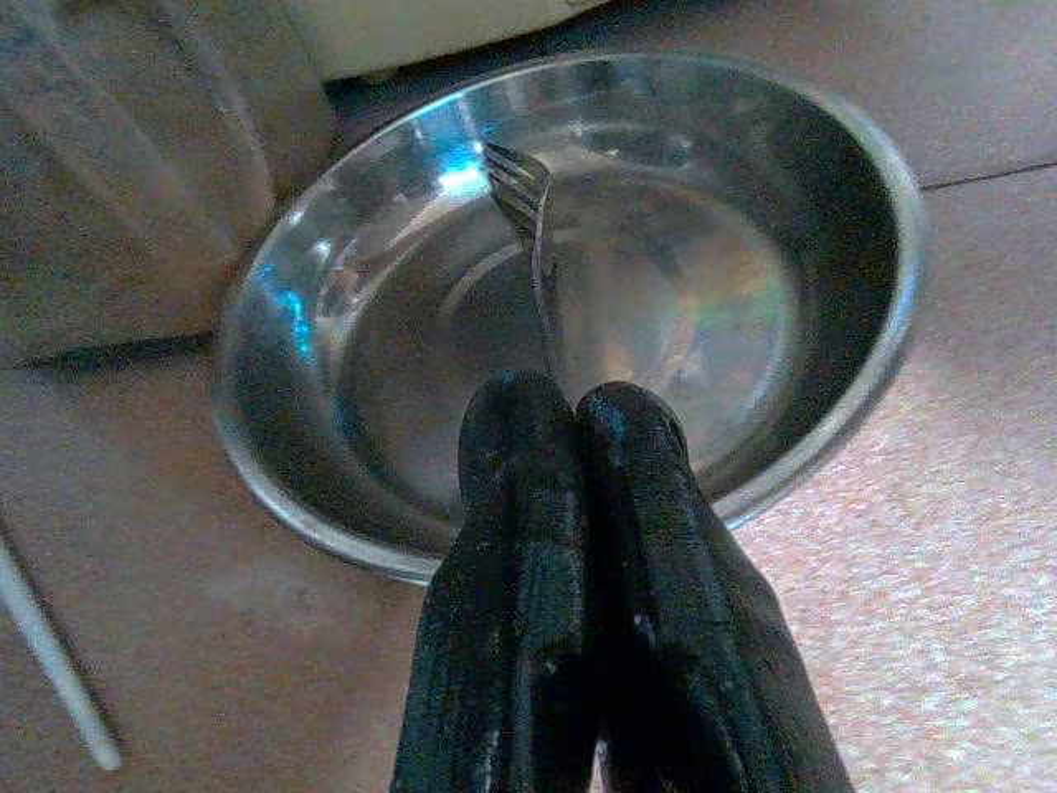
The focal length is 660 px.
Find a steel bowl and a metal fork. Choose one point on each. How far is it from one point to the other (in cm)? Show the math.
Steel bowl: pixel (791, 265), depth ≈ 17.3 cm
Metal fork: pixel (524, 215), depth ≈ 20.5 cm
Difference in the image plane ≈ 7.4 cm
Depth difference = 20.5 − 17.3 = 3.2 cm
Distance = √(difference in the image plane² + depth difference²) = √(7.4² + 3.2²) = 8.1 cm
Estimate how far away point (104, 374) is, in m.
0.216
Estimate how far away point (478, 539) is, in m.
0.067
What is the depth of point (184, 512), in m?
0.177
